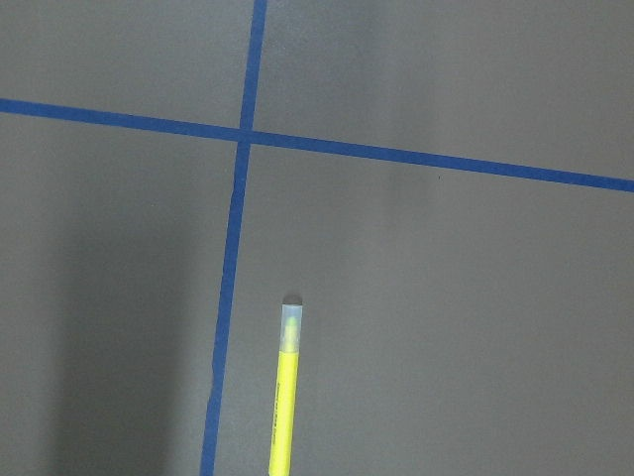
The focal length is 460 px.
[request] Do you have the pale yellow pen in sight?
[reply] yep
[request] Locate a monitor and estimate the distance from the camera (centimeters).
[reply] I don't see the monitor anywhere in the frame.
[request] Taking depth into account, what's the distance between point (242,311) and point (400,61)?
[reply] I'd say 23.9 centimeters.
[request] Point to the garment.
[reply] I can't find the garment in this picture.
